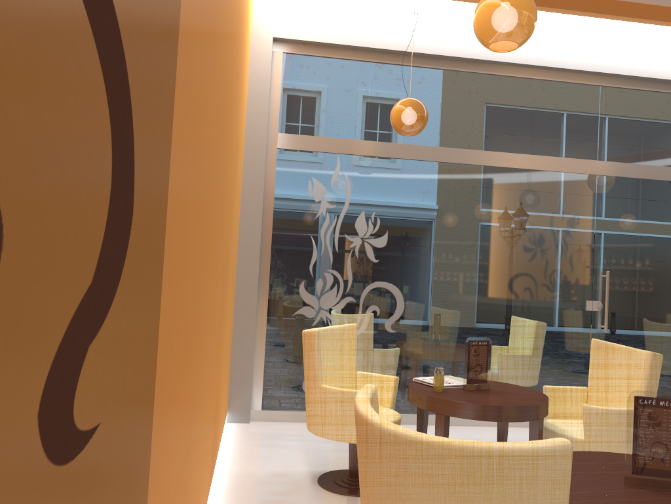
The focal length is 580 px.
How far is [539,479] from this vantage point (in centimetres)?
132

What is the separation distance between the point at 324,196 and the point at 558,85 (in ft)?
8.54

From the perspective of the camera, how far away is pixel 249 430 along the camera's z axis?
4.97 metres

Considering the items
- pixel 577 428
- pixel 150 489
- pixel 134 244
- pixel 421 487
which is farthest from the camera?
pixel 577 428

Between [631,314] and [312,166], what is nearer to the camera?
[312,166]

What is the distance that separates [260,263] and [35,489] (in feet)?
15.7

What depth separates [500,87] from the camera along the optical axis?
5681mm

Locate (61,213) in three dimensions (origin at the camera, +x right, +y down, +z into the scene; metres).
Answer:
(-0.28, -0.04, 0.59)

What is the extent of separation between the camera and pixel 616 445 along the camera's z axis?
11.2ft

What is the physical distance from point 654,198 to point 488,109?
194 cm

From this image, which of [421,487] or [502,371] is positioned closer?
[421,487]

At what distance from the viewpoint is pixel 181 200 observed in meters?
1.45

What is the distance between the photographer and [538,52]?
223 inches

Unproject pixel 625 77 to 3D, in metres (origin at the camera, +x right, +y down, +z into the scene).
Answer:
(2.91, -1.75, 5.83)

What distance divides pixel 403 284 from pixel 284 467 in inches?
83.2

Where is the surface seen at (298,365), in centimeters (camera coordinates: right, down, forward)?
(-34, 104, 534)

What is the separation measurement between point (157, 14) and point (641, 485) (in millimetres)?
2133

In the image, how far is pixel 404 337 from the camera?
5477mm

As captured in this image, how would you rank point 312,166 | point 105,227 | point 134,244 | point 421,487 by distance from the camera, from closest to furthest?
point 105,227, point 134,244, point 421,487, point 312,166

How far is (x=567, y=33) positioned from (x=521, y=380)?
341cm

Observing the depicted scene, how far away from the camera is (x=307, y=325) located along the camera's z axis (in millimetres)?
5362

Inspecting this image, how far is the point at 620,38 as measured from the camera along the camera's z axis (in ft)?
18.9

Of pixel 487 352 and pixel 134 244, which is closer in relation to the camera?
pixel 134 244
